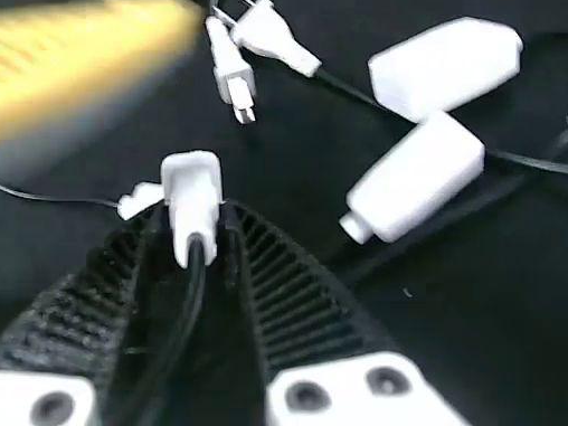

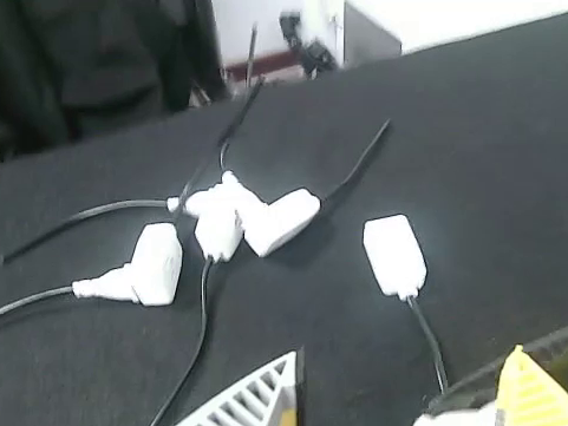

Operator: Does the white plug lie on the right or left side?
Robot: right
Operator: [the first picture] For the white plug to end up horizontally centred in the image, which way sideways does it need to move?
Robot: left
